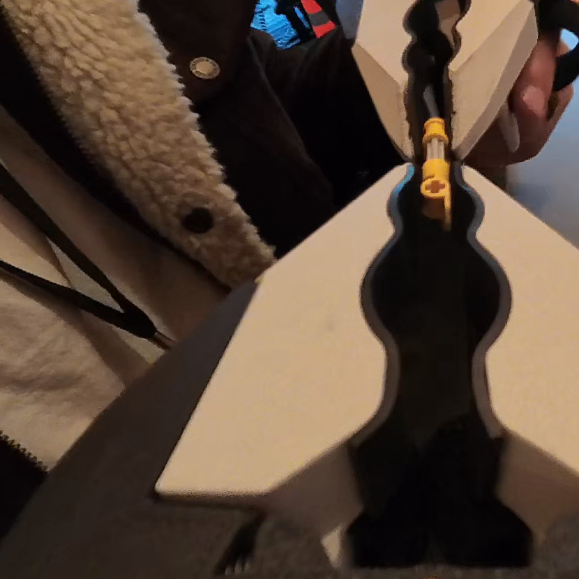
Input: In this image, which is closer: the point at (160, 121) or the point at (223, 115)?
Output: the point at (160, 121)
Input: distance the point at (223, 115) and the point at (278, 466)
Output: About 281 millimeters.
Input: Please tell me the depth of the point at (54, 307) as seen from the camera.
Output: 274 millimeters.
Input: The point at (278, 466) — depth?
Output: About 72 millimeters.
